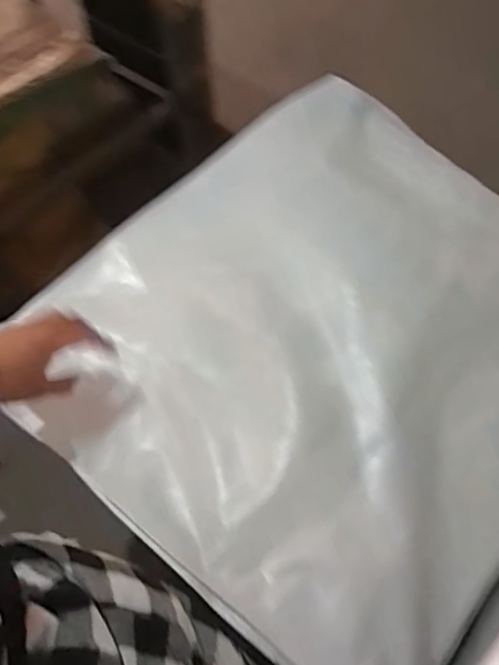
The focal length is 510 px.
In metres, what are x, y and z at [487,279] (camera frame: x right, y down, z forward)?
(0.359, -0.077, 0.733)

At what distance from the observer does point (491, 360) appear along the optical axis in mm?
617

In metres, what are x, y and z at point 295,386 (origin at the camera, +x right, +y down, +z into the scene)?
(0.060, 0.071, 0.635)

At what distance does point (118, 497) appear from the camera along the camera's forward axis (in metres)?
0.56

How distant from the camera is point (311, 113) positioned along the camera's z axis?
839mm

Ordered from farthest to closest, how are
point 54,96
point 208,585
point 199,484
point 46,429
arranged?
point 54,96, point 46,429, point 199,484, point 208,585

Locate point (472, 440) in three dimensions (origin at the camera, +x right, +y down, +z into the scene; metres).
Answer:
(0.276, 0.136, 0.589)

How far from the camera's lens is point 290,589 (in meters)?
0.50

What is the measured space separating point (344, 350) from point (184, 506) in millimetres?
267

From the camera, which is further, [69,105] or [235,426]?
[69,105]

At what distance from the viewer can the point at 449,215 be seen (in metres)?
0.80

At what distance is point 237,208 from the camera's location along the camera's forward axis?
74.2 cm

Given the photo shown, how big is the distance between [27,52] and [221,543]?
1.29m

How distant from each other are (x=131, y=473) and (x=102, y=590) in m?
0.21

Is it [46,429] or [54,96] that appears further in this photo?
[54,96]

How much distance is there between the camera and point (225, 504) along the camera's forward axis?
21.97 inches

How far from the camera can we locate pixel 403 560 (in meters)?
0.53

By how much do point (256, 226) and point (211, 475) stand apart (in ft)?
1.13

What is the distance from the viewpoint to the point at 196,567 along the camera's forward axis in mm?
511

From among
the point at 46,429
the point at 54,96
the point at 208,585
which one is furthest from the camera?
the point at 54,96

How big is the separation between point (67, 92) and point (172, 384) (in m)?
0.99

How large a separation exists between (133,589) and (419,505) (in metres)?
0.33
